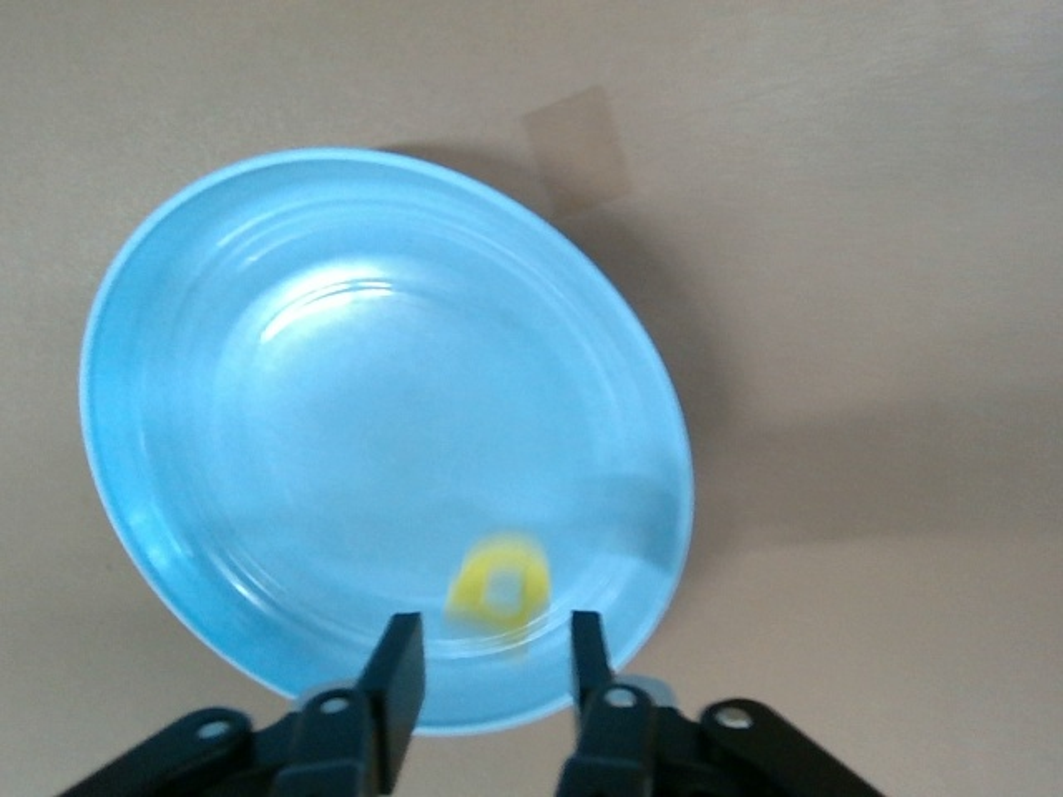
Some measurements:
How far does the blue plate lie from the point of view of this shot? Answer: 20.8 cm
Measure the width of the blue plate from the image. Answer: 19.2 cm
